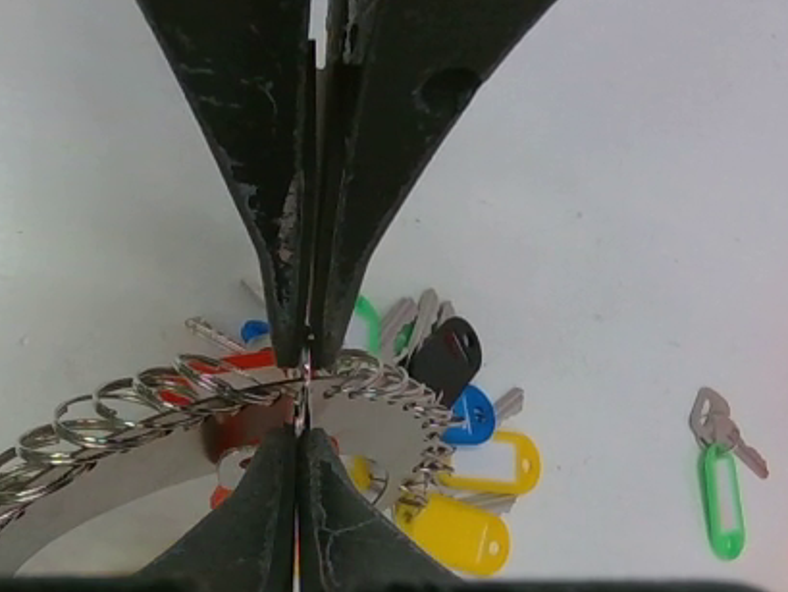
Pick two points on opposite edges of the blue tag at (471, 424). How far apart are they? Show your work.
Real span ≈ 2.1 cm
Opposite edges: (465, 445), (482, 391)
Apparent span = √((482 - 465)² + (445 - 391)²) = 57 px
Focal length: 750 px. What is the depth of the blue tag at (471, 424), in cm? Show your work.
Depth = focal length · real span / apparent span = 750 · 2.1 / 57 = 27.6 cm
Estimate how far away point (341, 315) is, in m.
0.141
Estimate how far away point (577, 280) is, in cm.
30.2
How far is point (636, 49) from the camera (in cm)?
34.0
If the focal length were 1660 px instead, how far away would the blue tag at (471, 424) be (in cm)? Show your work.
Depth = focal length · real span / apparent span = 1660 · 2.1 / 57 = 61.2 cm
